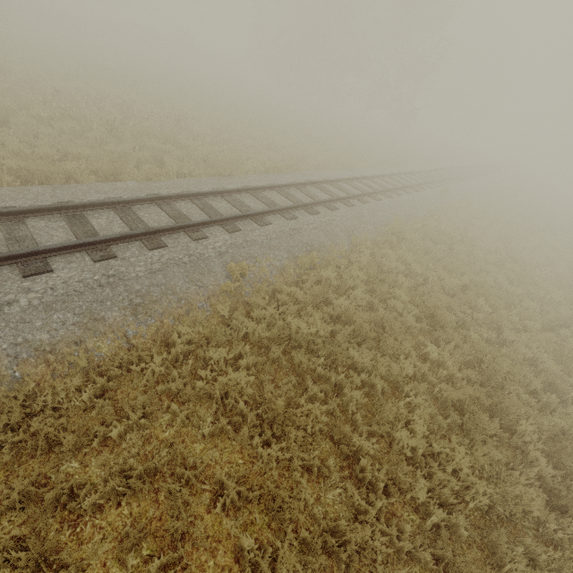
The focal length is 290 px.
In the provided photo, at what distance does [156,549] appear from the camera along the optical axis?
133 inches

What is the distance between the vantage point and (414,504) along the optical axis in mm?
4473

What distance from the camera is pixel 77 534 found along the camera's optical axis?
329cm

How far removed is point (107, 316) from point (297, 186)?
9.00 metres

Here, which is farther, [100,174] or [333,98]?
[333,98]

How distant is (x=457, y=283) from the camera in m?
9.48

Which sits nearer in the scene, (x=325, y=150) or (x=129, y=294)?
(x=129, y=294)

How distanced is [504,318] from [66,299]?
11623mm

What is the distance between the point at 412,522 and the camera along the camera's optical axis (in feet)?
14.0

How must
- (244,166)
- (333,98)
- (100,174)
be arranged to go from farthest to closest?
(333,98) → (244,166) → (100,174)

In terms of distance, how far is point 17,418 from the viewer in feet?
12.2

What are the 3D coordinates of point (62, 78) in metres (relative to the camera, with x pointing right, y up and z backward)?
(-12.51, 11.61, -15.98)

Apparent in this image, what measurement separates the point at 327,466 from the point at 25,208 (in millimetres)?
7714

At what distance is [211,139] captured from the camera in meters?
14.7

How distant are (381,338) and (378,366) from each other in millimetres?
1313

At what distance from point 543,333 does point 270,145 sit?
1536cm

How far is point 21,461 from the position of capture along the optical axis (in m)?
3.65

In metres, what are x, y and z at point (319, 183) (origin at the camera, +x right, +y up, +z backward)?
(1.46, 4.62, -12.81)

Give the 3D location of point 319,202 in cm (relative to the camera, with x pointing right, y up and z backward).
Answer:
(124, 318, -1088)

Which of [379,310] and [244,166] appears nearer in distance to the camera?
[379,310]

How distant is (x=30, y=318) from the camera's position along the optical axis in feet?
15.0

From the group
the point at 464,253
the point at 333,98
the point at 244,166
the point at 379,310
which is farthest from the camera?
the point at 333,98

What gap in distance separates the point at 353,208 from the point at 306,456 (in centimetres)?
979
